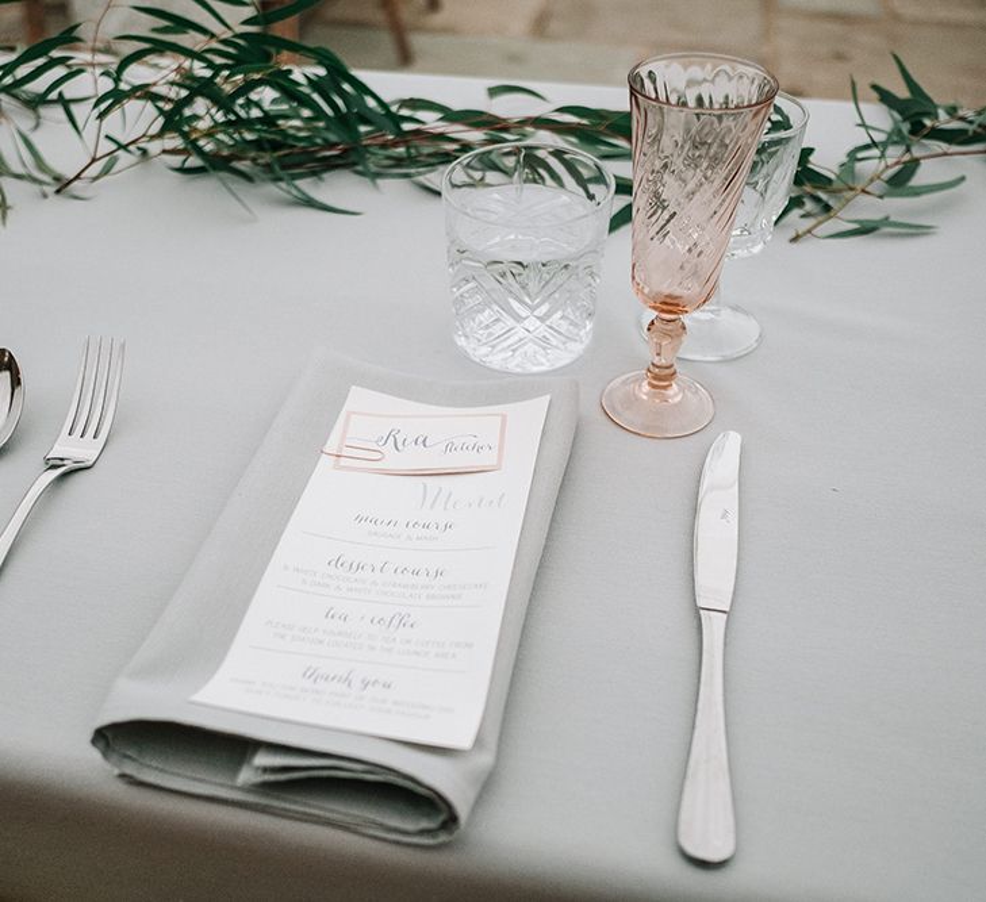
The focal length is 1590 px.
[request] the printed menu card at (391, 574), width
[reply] Something like 3.9 inches.
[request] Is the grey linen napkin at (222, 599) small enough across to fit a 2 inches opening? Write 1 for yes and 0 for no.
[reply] 0
